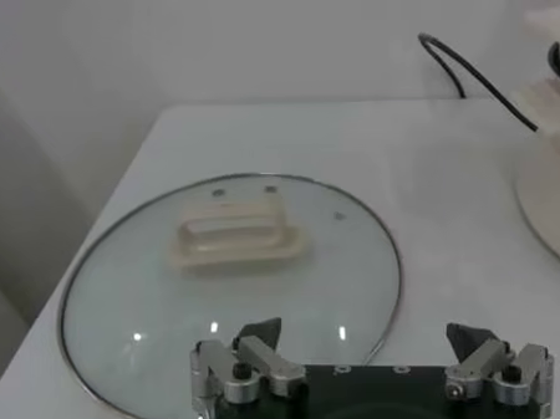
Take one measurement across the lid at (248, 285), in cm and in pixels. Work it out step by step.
Real size ~ 27.8 cm
Opposite edges: (65, 357), (386, 231)
Size in the image = sqrt((386 - 65)**2 + (357 - 231)**2) = 345 px
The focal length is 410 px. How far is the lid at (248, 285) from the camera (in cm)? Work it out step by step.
Distance = focal length * real size / size in the image = 410 * 27.8 / 345 = 33.0 cm
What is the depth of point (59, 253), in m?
0.77
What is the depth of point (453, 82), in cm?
62.2
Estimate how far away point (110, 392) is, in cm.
27.1
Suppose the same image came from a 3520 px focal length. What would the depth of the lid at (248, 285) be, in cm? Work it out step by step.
Distance = focal length * real size / size in the image = 3520 * 27.8 / 345 = 283.6 cm
